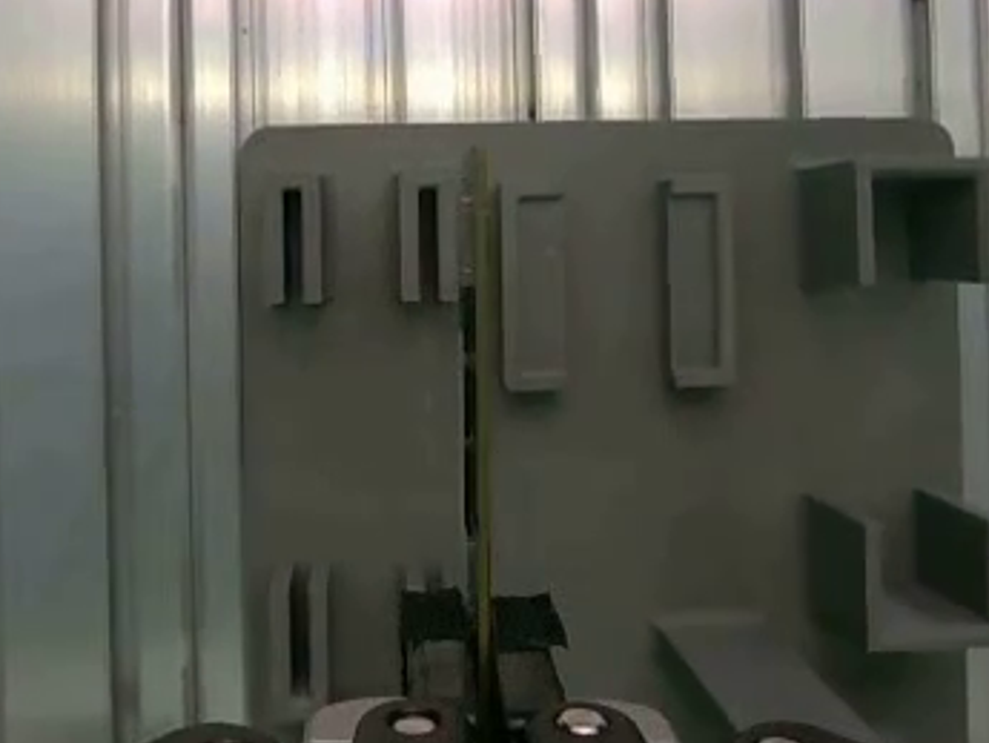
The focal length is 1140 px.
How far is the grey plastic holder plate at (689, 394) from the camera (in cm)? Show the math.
Physical size: about 20.6 cm
Edge pixels: (246, 404), (959, 446)
Apparent size = sqrt((959 - 246)^2 + (446 - 404)^2) = 714 px
Distance from the camera = focal length * physical size / apparent size = 1140 * 20.6 / 714 = 32.9 cm
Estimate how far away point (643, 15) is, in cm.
33.6
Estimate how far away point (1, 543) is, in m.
0.326
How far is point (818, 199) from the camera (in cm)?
31.3
